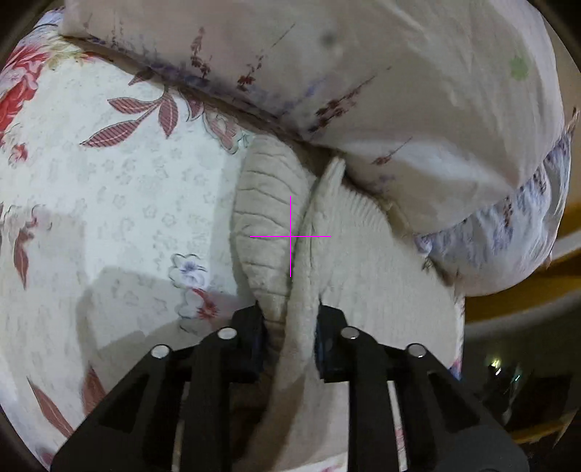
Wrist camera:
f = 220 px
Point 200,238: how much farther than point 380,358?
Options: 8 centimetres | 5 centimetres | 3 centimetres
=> 3 centimetres
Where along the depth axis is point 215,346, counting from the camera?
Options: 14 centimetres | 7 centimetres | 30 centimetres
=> 7 centimetres
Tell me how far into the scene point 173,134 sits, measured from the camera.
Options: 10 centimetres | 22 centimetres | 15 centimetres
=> 10 centimetres
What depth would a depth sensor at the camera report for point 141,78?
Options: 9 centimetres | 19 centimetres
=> 9 centimetres
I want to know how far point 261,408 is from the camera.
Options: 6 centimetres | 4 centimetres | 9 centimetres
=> 9 centimetres
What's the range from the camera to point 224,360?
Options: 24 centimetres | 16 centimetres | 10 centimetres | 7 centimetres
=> 7 centimetres
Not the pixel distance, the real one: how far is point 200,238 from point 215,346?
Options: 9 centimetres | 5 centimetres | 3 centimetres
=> 5 centimetres
